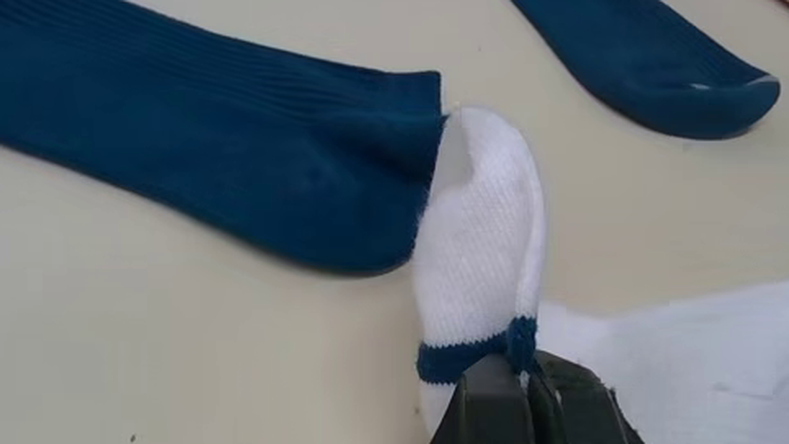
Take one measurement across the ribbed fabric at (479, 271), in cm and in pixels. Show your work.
Physical span ≈ 2.1 cm
Edges: (414, 271), (541, 271)
Span in pixels = 541 − 414 = 127 px
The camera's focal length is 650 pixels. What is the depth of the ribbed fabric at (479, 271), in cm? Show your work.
Depth = focal length × physical span ÷ span in pixels = 650 × 2.1 ÷ 127 = 10.7 cm
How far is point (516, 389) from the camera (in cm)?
7.8
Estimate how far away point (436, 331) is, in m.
0.101
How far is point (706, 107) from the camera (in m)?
0.243
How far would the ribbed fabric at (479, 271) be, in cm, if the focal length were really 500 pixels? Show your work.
Depth = focal length × physical span ÷ span in pixels = 500 × 2.1 ÷ 127 = 8.3 cm
